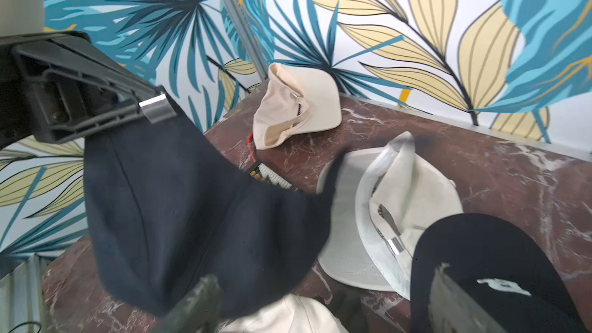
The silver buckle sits 187 mm from the camera.
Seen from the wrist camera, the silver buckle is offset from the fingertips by 128 mm left.
